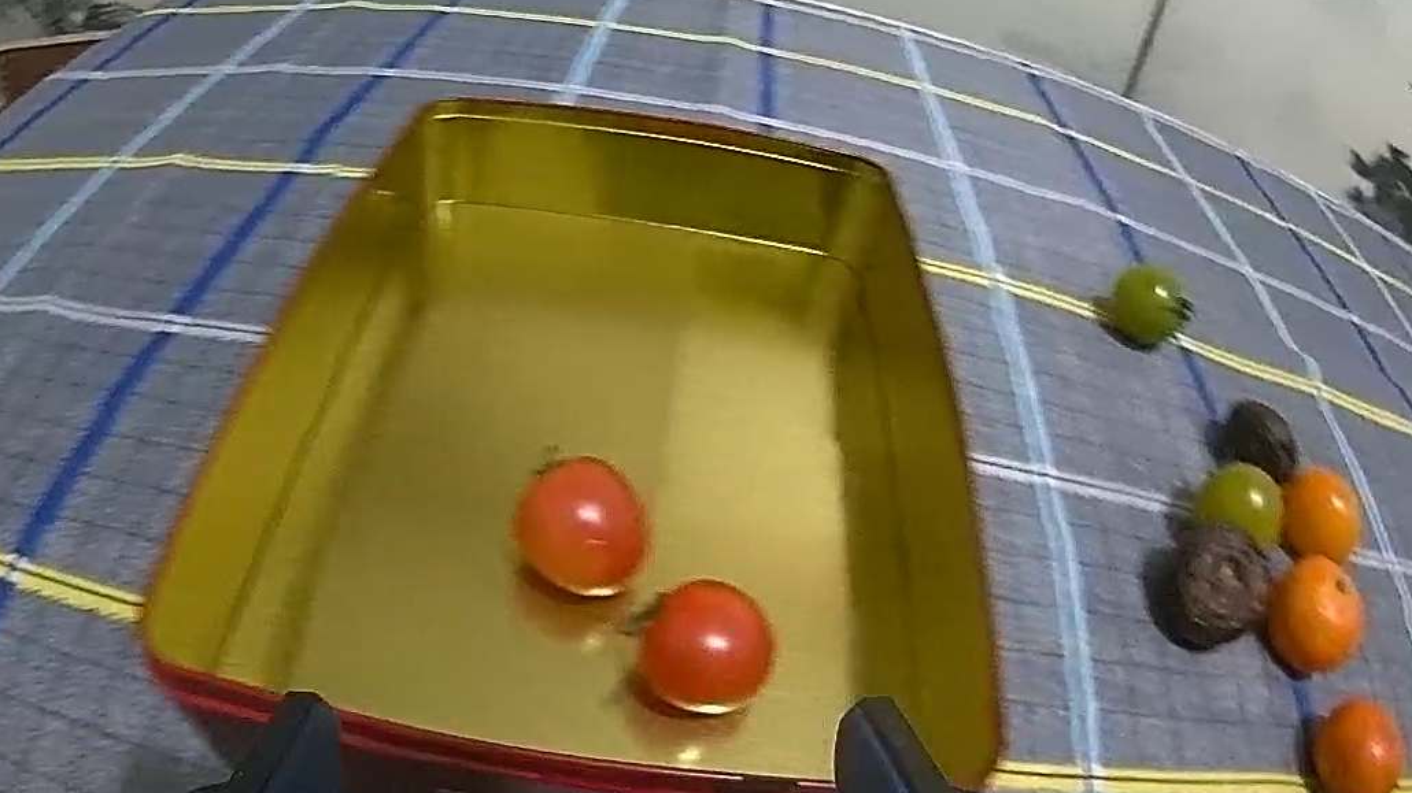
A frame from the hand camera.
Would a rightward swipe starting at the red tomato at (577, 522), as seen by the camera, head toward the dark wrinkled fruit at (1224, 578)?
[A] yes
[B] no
A
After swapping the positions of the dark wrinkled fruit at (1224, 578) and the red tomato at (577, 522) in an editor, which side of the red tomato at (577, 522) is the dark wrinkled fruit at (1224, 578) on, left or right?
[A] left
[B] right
A
